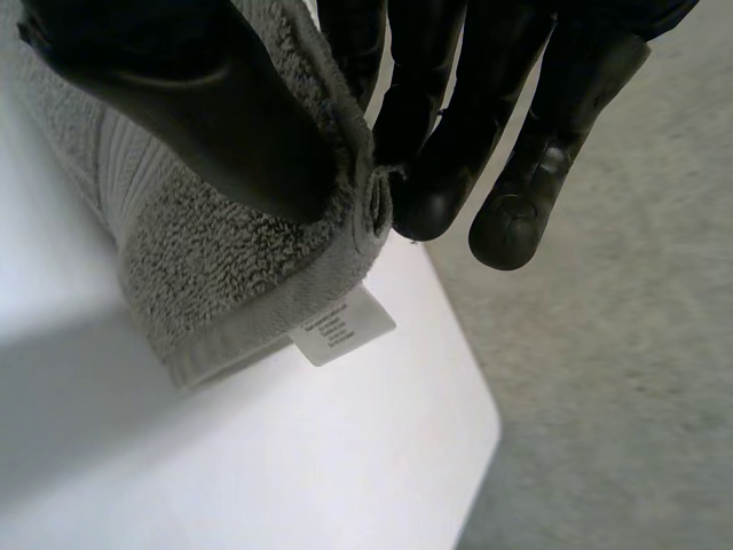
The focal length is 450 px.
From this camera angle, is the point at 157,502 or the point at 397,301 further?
the point at 397,301

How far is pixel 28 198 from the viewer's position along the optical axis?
27.1cm

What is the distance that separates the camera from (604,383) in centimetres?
65.5

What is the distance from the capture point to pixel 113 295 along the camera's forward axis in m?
0.288

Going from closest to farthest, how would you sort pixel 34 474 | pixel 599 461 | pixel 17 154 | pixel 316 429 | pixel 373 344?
1. pixel 34 474
2. pixel 17 154
3. pixel 316 429
4. pixel 373 344
5. pixel 599 461

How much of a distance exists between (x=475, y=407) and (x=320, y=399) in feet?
1.160

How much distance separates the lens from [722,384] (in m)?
0.586

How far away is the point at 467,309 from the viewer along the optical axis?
2.402 feet

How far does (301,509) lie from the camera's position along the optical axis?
0.340 metres

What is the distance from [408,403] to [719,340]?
419 mm

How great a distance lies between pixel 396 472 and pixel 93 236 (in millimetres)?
347

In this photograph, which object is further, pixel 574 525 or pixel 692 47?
pixel 574 525

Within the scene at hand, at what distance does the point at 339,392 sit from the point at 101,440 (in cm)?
21.6

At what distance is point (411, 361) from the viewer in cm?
56.0

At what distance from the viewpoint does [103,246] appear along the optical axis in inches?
11.65

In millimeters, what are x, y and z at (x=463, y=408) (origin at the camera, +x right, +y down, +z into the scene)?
(142, 193, 634)

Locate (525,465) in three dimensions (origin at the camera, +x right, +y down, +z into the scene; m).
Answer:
(0.268, 0.320, 0.738)
